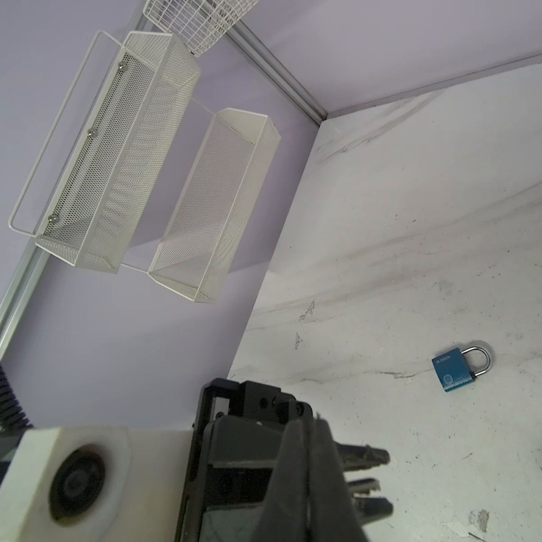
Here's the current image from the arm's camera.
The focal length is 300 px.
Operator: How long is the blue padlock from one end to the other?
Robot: About 62 millimetres
